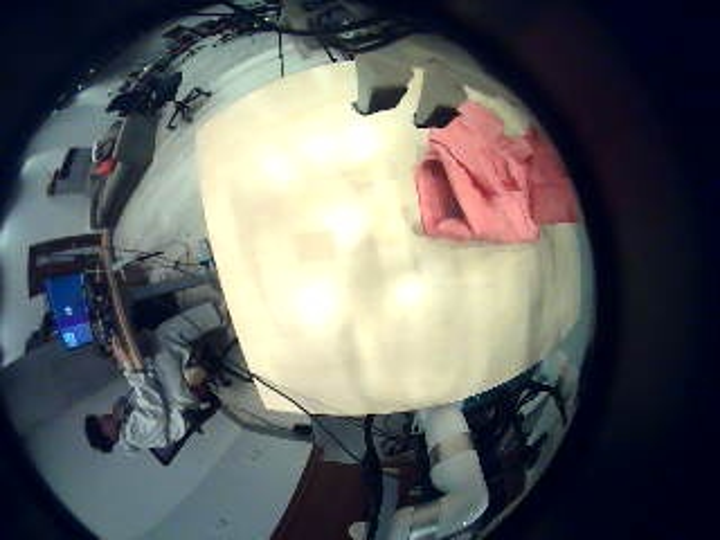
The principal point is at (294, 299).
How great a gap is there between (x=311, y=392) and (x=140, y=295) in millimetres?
961

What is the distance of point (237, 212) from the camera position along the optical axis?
0.290m

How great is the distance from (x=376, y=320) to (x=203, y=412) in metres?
1.263

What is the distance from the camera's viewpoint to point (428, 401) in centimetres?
24.1

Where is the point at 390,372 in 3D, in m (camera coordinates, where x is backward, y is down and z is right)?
(-0.259, 0.129, 0.170)

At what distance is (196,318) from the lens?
3.357ft

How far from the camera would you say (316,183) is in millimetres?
231

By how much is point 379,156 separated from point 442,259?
0.597 ft

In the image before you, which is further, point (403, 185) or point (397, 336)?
point (397, 336)

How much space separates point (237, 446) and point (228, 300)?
193.1cm

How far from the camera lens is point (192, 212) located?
131.3 centimetres

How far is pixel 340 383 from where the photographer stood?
0.298 metres

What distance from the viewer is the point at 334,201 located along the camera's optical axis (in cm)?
23.0

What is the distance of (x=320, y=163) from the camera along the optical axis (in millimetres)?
220

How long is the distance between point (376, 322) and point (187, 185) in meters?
1.940

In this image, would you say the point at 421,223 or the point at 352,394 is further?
the point at 352,394

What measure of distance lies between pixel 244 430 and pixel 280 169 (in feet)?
7.490

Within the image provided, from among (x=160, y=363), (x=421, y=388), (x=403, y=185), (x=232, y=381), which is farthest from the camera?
(x=232, y=381)

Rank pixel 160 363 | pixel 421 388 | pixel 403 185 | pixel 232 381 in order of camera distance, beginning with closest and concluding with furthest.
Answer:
pixel 403 185
pixel 421 388
pixel 160 363
pixel 232 381

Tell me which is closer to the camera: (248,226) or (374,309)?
(374,309)

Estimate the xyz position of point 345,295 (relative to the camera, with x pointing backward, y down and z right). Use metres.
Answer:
(-0.258, -0.006, 0.081)

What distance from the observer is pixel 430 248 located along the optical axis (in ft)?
0.643

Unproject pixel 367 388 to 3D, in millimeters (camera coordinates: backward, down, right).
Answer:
(-280, 168, 139)
